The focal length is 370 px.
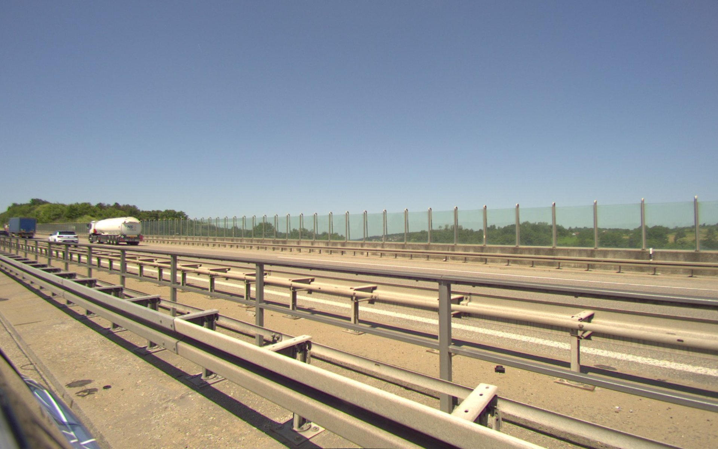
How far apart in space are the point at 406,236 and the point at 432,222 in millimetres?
2243

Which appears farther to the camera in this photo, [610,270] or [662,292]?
[610,270]

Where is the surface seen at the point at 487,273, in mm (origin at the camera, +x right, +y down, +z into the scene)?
(6384, 2323, 17813)

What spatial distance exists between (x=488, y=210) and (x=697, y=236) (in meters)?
9.84

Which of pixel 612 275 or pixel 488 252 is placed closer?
pixel 612 275

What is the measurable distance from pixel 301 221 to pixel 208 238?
18098mm

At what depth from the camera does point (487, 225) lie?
76.9 feet

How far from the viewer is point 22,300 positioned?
24.8 feet

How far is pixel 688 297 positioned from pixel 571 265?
404 inches

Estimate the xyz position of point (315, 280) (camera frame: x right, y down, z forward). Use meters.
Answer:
(-1.32, 1.92, 13.03)

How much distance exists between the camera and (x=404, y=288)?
10991 millimetres

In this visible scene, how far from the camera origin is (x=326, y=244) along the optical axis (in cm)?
3294

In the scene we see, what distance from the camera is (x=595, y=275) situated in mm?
17582

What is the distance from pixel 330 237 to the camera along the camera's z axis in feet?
107

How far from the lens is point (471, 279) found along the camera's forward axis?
14.3 metres

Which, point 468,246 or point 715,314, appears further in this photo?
point 468,246

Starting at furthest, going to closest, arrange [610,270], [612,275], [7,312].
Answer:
[610,270]
[612,275]
[7,312]

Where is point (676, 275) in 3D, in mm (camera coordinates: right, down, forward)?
(14485, 2302, 16745)

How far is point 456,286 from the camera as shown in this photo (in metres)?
11.7

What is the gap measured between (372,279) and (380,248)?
1547 cm

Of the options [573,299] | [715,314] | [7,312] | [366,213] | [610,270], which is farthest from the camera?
[366,213]

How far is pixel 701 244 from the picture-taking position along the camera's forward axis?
16979 millimetres

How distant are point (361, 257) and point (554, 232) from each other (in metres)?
13.6
